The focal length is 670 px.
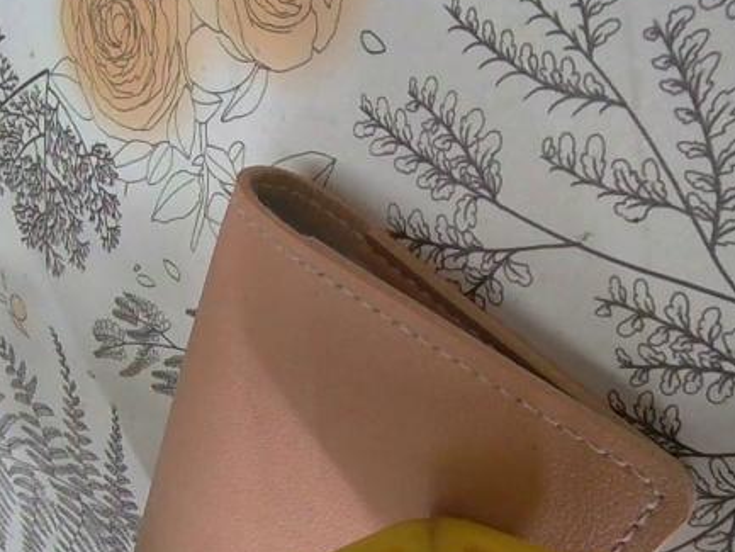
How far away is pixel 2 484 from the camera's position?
0.223 meters

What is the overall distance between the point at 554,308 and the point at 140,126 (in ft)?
0.292

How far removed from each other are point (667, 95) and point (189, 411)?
0.086m

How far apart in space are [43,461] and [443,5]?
0.580ft

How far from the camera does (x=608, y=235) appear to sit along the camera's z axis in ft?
0.260

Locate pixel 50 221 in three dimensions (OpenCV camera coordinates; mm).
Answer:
(-74, -13, 163)

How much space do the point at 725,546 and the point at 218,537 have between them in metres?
0.080

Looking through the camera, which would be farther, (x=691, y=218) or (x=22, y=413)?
(x=22, y=413)

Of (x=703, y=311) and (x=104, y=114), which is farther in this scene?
(x=104, y=114)

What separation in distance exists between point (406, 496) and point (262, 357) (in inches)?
1.12

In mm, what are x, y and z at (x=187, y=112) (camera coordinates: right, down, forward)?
(-32, -29, 123)

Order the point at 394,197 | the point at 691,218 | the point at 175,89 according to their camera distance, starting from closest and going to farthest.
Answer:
the point at 691,218 → the point at 394,197 → the point at 175,89

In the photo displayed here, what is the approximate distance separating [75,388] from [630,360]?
0.144m

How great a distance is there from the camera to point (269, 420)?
0.100 meters

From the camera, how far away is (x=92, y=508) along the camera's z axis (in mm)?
186

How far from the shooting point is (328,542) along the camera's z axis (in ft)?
0.330

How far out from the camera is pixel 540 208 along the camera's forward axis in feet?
0.276

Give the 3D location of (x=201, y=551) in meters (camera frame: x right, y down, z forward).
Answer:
(-0.029, 0.049, 0.118)

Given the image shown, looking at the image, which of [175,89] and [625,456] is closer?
[625,456]

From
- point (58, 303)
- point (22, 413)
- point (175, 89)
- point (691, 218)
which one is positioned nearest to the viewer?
point (691, 218)

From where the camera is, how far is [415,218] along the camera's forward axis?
97 millimetres

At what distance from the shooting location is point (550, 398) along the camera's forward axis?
7.8 centimetres

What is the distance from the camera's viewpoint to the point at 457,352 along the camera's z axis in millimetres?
81
